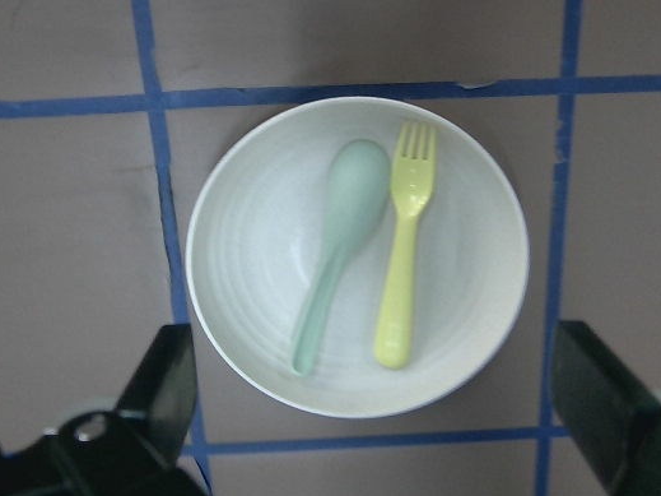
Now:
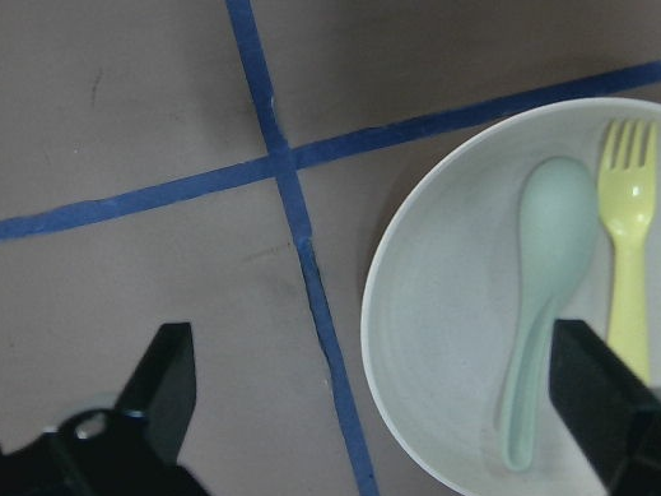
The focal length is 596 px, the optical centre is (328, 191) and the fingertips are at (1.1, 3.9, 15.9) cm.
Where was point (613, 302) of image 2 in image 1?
[390, 259]
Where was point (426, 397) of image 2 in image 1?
[238, 306]
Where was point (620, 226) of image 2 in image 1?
[403, 202]
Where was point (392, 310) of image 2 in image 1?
[222, 234]
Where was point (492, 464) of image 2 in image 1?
[282, 369]
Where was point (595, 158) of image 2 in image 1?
[393, 147]
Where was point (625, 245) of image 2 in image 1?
[404, 218]
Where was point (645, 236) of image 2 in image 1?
[420, 214]
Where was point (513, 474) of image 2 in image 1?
[296, 378]
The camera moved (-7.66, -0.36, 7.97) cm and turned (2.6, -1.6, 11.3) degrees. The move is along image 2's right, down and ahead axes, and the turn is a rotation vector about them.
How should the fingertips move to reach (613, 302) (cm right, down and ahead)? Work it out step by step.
Match in image 1: (390, 259)
Lens distortion: small
Corrected for the turn = (390, 259) rotated by (-2.6, 1.6, -11.3) degrees = (422, 271)
Shift in x = 422 - 613 = -191 px
Pixels from centre = 422 - 328 = 94 px
Depth = (focal length * move right - pixels from centre * move ahead) / shift = (596 * (-7.66) - 94 * 7.97) / (-191) = (-4565.36 - 749.18) / (-191) = -5314.54 / (-191) = 27.8 cm
Right of the camera = (x - centre x) * depth / focal length = (613 - 328) * 27.8 / 596 = 13.3 cm
Down from the camera = (y - centre y) * depth / focal length = (302 - 191) * 27.8 / 596 = 5.2 cm
Offset = (right, down, depth) - fingertips = (13.3, 5.2, 27.8) - (1.1, 3.9, 15.9) = (12.2, 1.3, 11.9) cm
Between the fingers? no
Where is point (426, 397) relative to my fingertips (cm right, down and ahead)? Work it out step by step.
Match in image 1: (238, 306)
Lens distortion: small
Corrected for the turn = (238, 306) rotated by (-2.6, 1.6, -11.3) degrees = (281, 348)
Shift in x = 281 - 426 = -145 px
Pixels from centre = 281 - 328 = -47 px
Depth = (focal length * move right - pixels from centre * move ahead) / shift = (596 * (-7.66) - (-47) * 7.97) / (-145) = (-4565.36 - (-374.59)) / (-145) = -4190.77 / (-145) = 28.9 cm
Right of the camera = (x - centre x) * depth / focal length = (426 - 328) * 28.9 / 596 = 4.8 cm
Down from the camera = (y - centre y) * depth / focal length = (397 - 191) * 28.9 / 596 = 10.0 cm
Offset = (right, down, depth) - fingertips = (4.8, 10.0, 28.9) - (1.1, 3.9, 15.9) = (3.7, 6.1, 13.0) cm
Between the fingers? no
